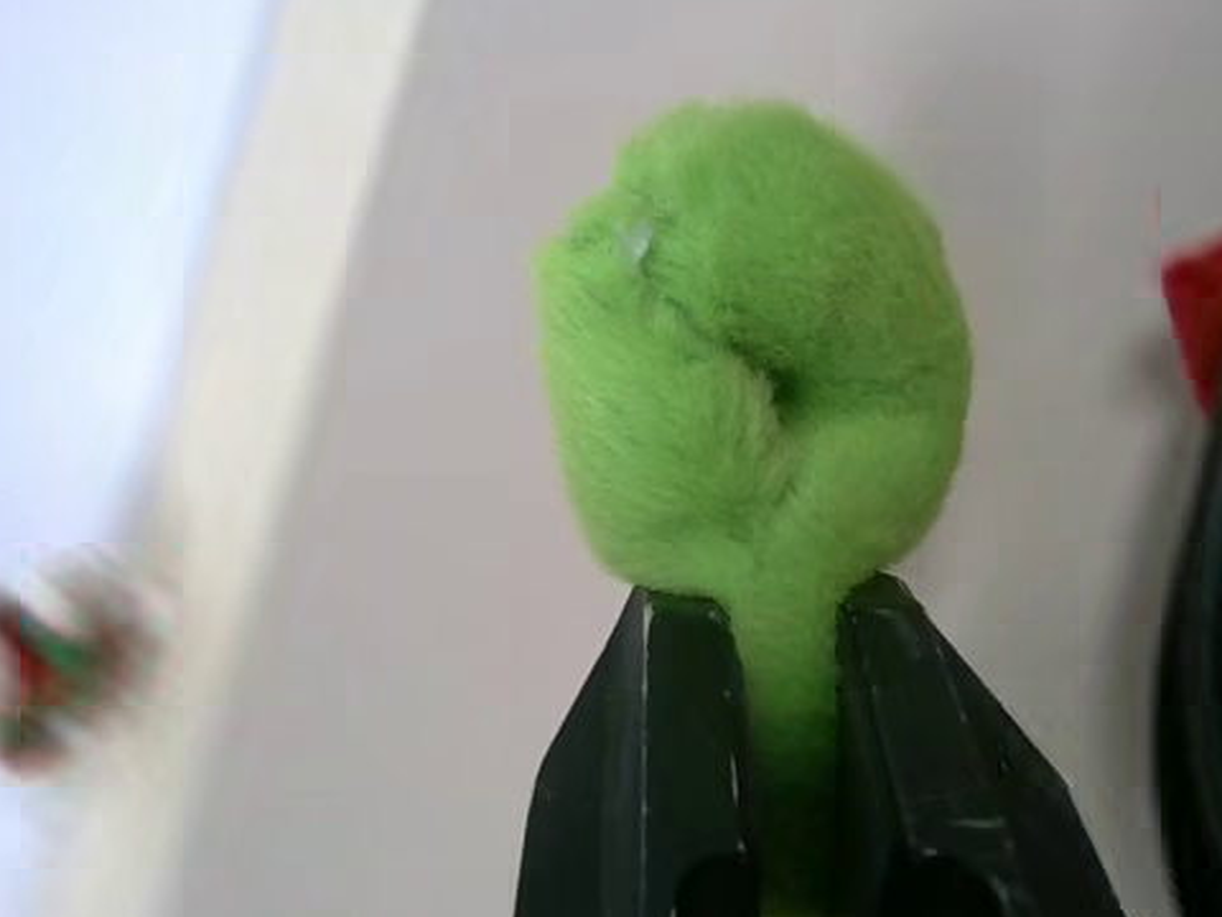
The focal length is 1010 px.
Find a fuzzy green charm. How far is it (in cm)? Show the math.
Location: (759, 347)
Edges: (605, 562), (958, 454)
Size in pixels = √((958 - 605)² + (562 - 454)²) = 369 px
Physical size ≈ 3.2 cm
Distance from the camera = focal length · physical size / size in pixels = 1010 · 3.2 / 369 = 8.8 cm
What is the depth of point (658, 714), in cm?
7.0
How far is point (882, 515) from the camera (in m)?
0.084
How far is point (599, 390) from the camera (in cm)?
8.4
